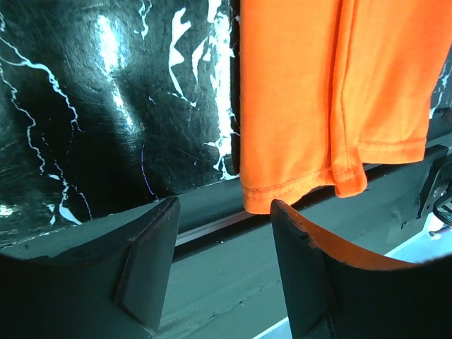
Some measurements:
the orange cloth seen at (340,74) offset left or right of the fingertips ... 0.064 meters right
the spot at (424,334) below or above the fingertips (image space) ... below
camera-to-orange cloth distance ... 0.152 meters
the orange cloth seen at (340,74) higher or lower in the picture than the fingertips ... higher
